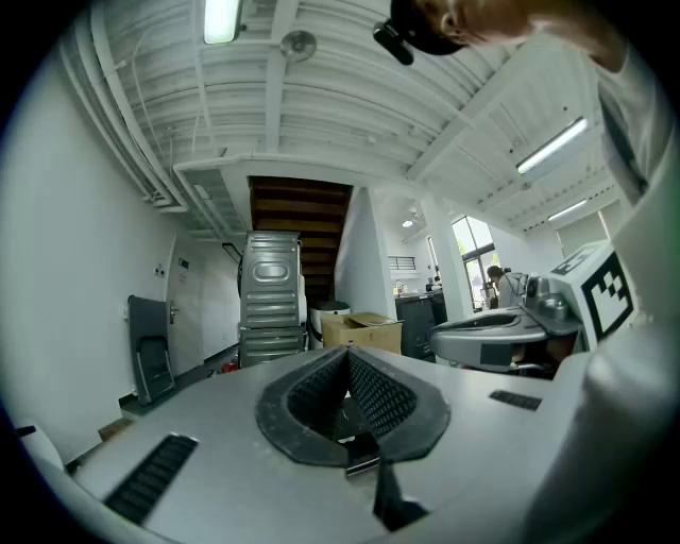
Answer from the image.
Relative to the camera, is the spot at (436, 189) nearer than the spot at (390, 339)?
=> no
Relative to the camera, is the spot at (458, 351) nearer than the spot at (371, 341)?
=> yes
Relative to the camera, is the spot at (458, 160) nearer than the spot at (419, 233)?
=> yes
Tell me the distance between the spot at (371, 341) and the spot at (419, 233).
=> 476.7 cm
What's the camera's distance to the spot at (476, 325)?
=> 11.8 cm
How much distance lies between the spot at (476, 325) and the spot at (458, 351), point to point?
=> 3.2 cm
